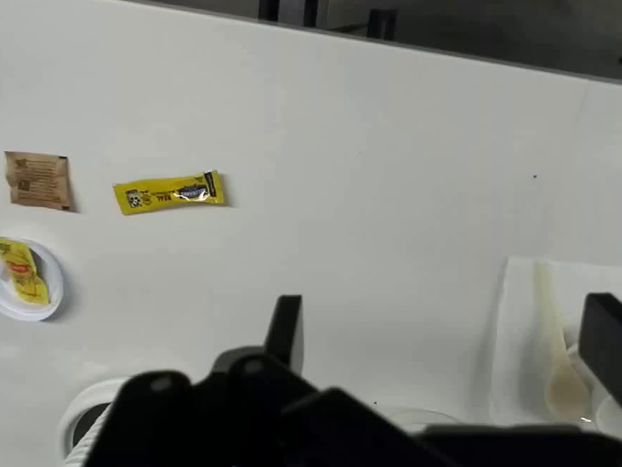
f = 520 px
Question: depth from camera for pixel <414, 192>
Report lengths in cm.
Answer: Its depth is about 42cm.

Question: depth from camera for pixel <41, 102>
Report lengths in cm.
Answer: Its depth is about 47cm.

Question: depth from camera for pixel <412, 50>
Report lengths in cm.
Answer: Its depth is about 38cm.

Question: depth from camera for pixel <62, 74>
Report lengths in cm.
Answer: Its depth is about 45cm.

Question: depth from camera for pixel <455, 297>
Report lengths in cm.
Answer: Its depth is about 45cm.

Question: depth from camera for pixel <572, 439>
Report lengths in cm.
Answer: Its depth is about 9cm.

